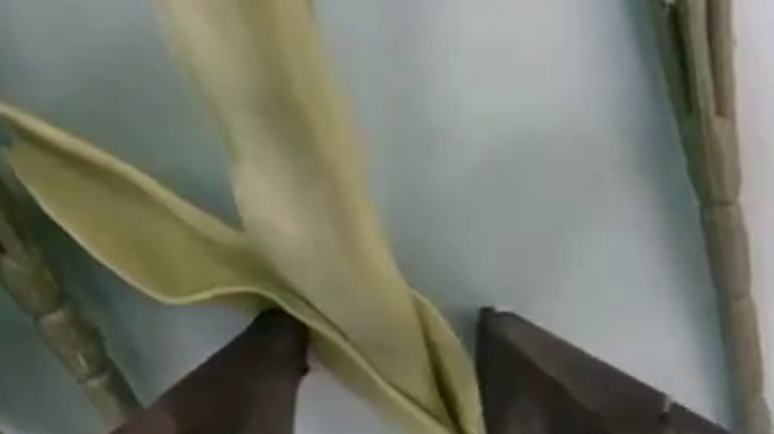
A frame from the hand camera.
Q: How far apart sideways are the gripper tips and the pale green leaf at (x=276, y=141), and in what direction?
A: 0.6 inches left
